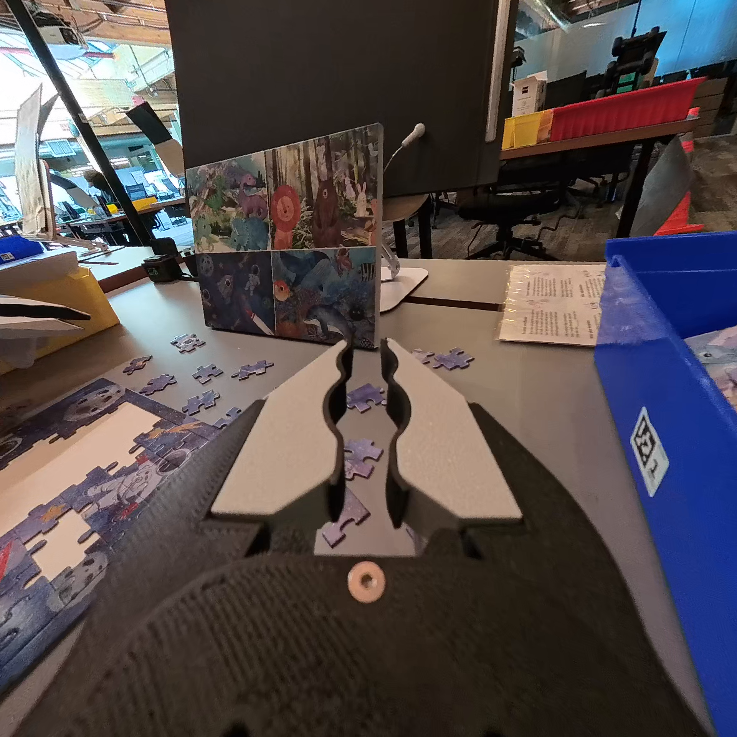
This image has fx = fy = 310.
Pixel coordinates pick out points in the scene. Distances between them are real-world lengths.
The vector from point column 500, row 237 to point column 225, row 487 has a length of 234 centimeters.
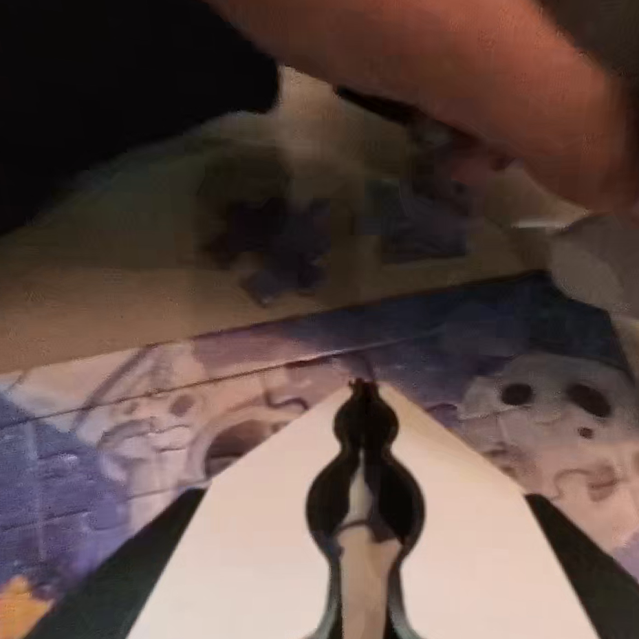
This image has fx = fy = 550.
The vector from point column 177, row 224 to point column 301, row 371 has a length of 6 centimeters.
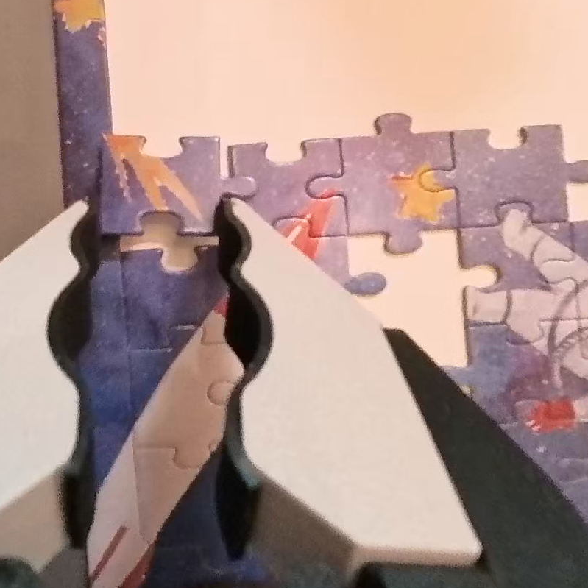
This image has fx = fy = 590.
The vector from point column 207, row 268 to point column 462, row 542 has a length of 11 centimeters.
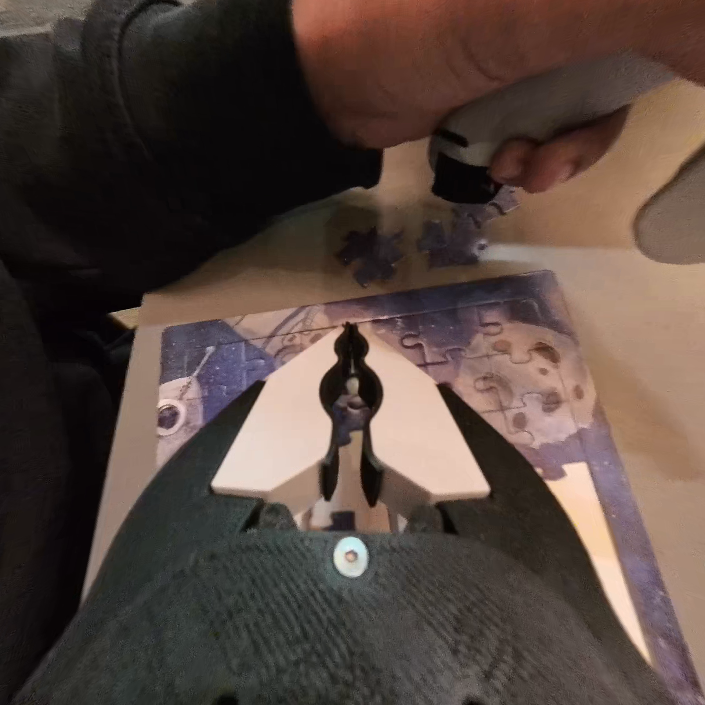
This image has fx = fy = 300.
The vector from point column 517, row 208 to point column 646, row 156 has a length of 8 centimeters.
